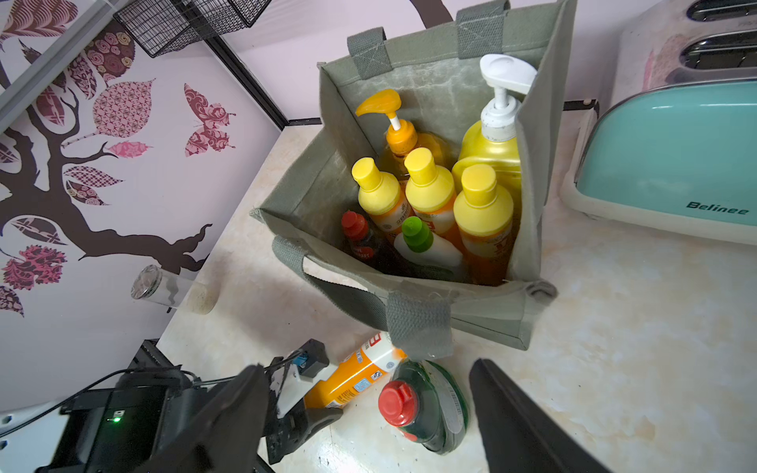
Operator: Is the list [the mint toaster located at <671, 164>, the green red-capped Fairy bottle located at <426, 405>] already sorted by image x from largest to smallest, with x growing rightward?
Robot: yes
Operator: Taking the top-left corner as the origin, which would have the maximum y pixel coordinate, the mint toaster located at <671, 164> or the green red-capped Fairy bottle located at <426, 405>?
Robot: the green red-capped Fairy bottle
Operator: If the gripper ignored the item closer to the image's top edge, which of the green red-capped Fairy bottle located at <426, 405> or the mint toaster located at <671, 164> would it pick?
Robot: the green red-capped Fairy bottle
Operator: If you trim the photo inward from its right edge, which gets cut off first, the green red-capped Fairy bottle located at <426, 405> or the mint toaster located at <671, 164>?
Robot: the mint toaster
